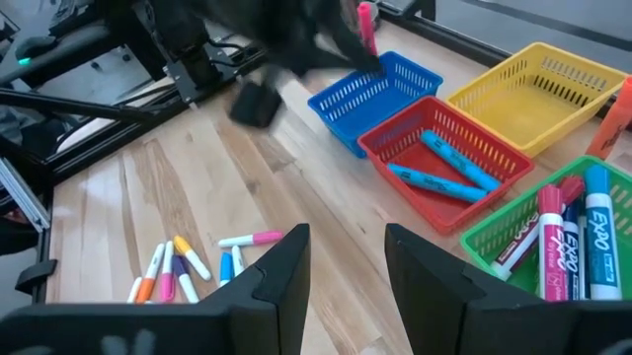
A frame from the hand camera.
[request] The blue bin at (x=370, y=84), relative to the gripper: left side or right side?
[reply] Right.
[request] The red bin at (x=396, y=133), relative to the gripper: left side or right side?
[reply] Right.
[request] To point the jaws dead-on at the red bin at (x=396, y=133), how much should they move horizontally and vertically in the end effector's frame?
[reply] 3.5 inches right, 1.3 inches down.
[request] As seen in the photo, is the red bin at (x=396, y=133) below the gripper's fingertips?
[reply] No.
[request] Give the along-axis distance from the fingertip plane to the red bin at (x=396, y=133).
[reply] 12.0 inches.
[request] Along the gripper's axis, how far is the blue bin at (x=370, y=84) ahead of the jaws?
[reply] 16.3 inches.
